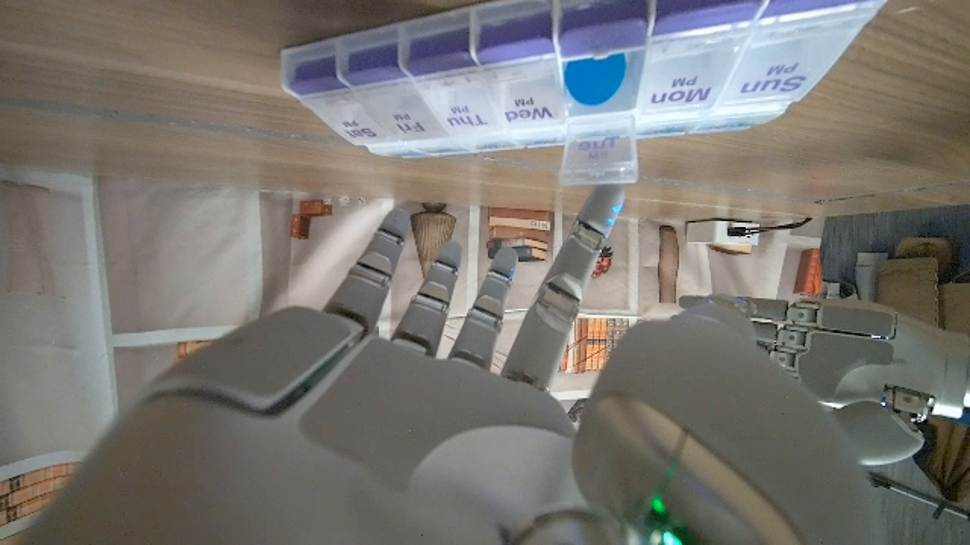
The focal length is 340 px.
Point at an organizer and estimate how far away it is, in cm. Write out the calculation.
Pixel: (510, 74)
Opposite edges: (287, 92), (808, 92)
Apparent span = 808 − 287 = 521 px
True span ≈ 22.4 cm
Distance from the camera = focal length × true span / apparent span = 340 × 22.4 / 521 = 14.6 cm
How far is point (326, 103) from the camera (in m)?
0.166
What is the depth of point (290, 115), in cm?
23.3
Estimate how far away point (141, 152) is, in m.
0.321
